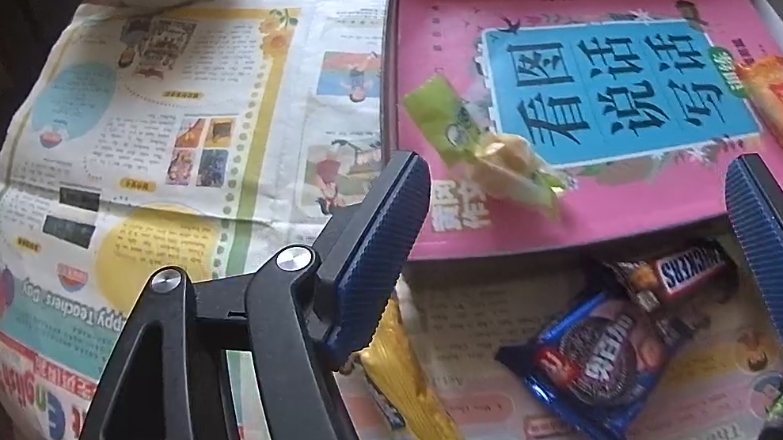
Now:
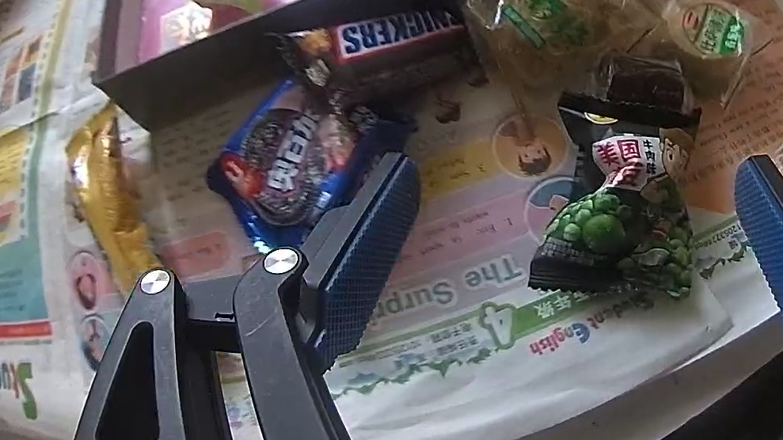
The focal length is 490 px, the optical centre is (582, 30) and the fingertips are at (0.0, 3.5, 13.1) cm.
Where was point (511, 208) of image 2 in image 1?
[740, 392]
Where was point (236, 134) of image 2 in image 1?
[552, 330]
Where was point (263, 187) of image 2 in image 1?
[580, 375]
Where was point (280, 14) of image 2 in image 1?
[607, 243]
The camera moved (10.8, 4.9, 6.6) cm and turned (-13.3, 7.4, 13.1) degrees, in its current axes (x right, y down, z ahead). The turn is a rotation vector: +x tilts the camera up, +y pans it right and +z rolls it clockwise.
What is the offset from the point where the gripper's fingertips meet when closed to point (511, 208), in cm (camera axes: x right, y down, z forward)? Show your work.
Match in image 1: (740, 392)
Lens distortion: too large to triangulate
Estimated depth ≈ 16.0 cm
Right of the camera ≈ -2.5 cm
Down from the camera ≈ 6.1 cm
Offset = (right, down, depth) - fingertips = (-2.5, 6.1, 16.0) - (0.0, 3.5, 13.1) = (-2.5, 2.6, 2.9) cm
Between the fingers? no
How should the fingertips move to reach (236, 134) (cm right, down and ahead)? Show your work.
Match in image 1: (552, 330)
Lens distortion: too large to triangulate
Estimated depth ≈ 13.8 cm
Right of the camera ≈ -12.2 cm
Down from the camera ≈ 3.6 cm
Offset = (right, down, depth) - fingertips = (-12.2, 3.6, 13.8) - (0.0, 3.5, 13.1) = (-12.2, 0.1, 0.7) cm
Between the fingers? no
